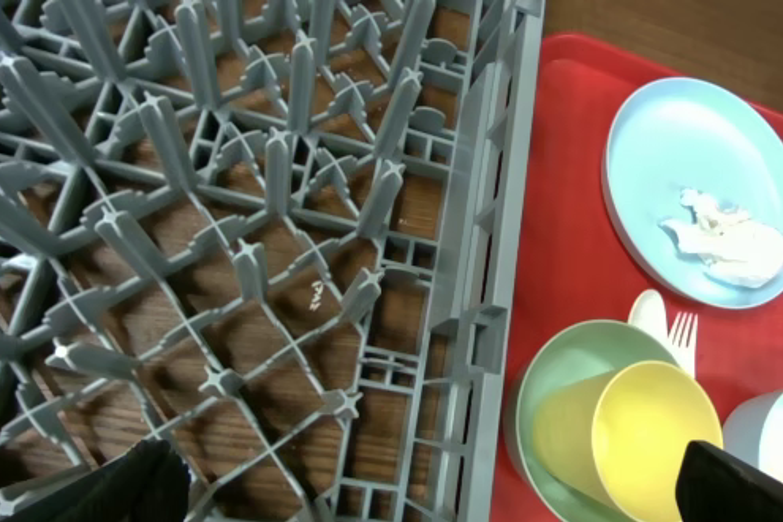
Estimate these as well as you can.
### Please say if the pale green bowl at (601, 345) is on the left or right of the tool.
Right.

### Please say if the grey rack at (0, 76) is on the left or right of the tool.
Left.

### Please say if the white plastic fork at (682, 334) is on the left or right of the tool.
Right.

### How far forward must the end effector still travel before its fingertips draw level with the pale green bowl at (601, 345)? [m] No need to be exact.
Approx. 0.19 m.

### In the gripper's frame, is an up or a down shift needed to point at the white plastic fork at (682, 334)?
Down.

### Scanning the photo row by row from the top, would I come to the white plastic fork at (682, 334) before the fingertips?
Yes.

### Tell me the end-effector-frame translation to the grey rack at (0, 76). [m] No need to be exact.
Left: 0.17 m, then up: 0.06 m, then forward: 0.15 m.

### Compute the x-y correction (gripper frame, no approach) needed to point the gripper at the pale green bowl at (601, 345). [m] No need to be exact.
Right: 0.10 m, then down: 0.10 m.

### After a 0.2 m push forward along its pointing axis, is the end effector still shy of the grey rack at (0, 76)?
No.

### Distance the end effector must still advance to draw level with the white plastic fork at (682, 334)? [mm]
Approx. 238 mm.

